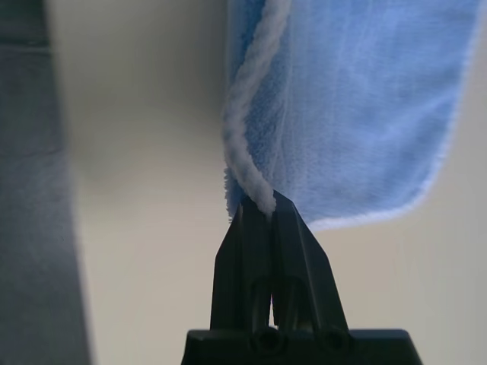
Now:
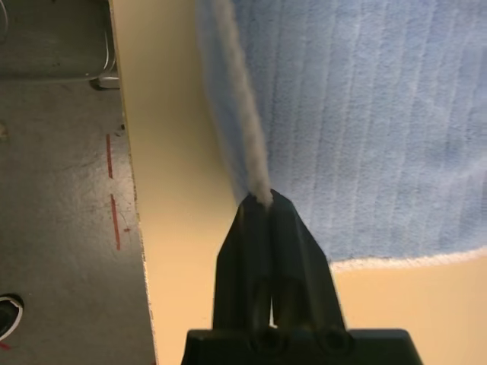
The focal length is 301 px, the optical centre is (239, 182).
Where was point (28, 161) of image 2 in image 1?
out of view
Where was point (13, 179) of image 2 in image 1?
out of view
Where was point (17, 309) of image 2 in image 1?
out of view
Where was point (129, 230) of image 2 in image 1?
hidden
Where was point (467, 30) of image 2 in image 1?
[385, 14]
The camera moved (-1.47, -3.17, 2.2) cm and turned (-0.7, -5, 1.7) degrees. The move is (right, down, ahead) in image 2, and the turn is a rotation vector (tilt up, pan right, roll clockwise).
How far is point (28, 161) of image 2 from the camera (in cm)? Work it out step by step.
Same point in image 1: out of view, so can't triangulate
Estimated depth ≈ 85.2 cm
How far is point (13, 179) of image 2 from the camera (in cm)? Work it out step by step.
Same point in image 1: out of view, so can't triangulate
Estimated depth ≈ 85.4 cm
